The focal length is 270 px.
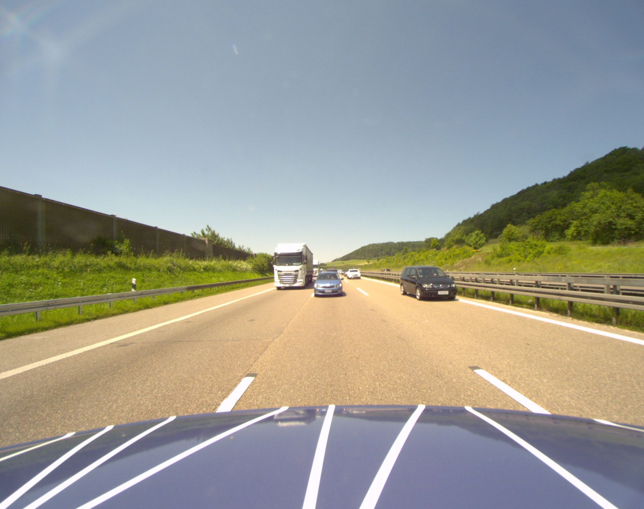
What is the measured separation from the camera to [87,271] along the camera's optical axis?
597 inches

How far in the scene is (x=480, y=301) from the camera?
1266 centimetres

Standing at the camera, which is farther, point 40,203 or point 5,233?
point 40,203

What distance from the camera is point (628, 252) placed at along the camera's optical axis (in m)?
28.3

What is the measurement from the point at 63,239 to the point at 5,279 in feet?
19.1

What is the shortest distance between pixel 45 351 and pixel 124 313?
5.37 meters

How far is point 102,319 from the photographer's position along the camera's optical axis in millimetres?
9852

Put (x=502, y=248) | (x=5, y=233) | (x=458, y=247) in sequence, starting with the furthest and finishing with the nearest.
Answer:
(x=458, y=247)
(x=502, y=248)
(x=5, y=233)

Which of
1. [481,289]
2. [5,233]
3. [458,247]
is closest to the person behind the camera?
[481,289]

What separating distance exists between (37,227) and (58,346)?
12.4 metres

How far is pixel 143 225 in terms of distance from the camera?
75.7 feet

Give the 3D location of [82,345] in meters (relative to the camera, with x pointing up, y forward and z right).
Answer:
(-2.25, 6.62, -5.85)

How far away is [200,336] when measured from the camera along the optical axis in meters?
7.04

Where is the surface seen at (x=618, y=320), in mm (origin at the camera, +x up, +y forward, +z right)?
(-1695, 6404, 7621)

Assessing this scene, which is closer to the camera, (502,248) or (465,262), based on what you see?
(502,248)

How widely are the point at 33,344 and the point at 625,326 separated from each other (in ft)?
49.0

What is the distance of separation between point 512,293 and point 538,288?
1406 millimetres

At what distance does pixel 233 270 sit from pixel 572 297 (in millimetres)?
35571

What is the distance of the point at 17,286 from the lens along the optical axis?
11.2 metres

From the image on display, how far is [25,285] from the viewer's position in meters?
11.3

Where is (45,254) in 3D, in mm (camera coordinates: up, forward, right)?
(-44, 14672, -14577)

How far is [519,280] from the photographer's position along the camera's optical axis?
32.2 ft

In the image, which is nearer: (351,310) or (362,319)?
(362,319)
